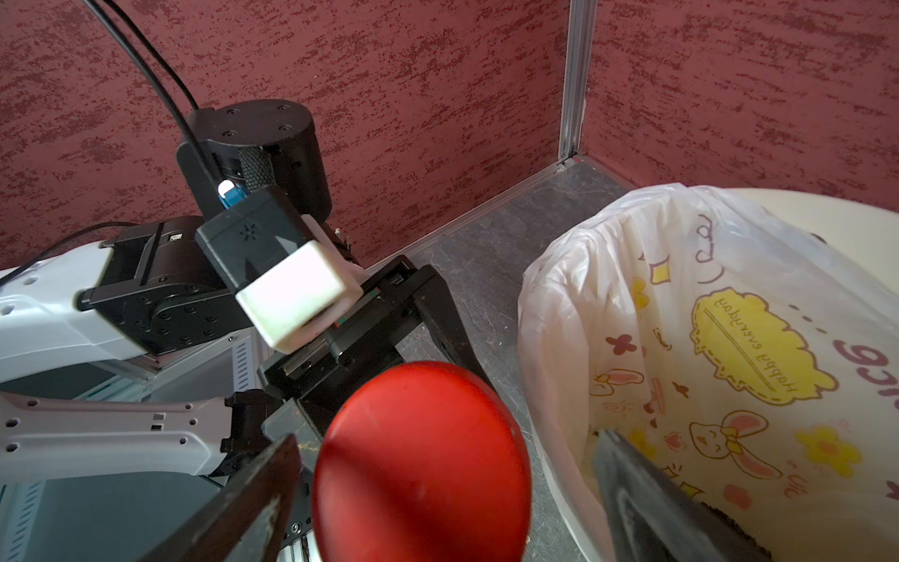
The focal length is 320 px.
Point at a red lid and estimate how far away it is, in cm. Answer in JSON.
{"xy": [423, 469], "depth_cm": 8.9}
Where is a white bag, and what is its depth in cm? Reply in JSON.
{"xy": [707, 336], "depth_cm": 26.9}
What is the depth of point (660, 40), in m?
0.492
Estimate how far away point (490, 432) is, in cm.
9.2
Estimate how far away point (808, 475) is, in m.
0.264
